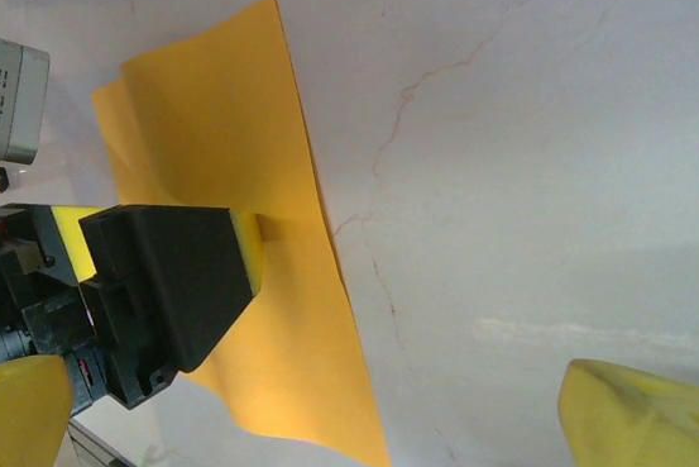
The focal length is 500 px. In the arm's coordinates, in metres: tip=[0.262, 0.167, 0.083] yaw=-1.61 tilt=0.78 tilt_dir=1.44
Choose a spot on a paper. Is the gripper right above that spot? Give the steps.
Paper: pixel (202, 127)
Where the gripper would land: (494, 251)
Error right in the image ≈ -0.144 m
Error up in the image ≈ 0.010 m
Image right, in the arm's axes = (cos(yaw), sin(yaw)) = (cos(-1.61), sin(-1.61)) = (-0.039, -0.999)
Image up, in the arm's axes = (-sin(yaw), cos(yaw)) = (0.999, -0.039)
Move = error right * image right + error up * image up = -0.144 * (-0.039, -0.999) + 0.010 * (0.999, -0.039) = (0.016, 0.143) m
Goal = tip + move = (0.262, 0.167) + (0.016, 0.143) = (0.278, 0.310) m
Length of the move = sqrt(0.016^2 + 0.143^2) = 0.144 m
Lined up (within 0.02 m)? 0.144 >= 0.02, so no
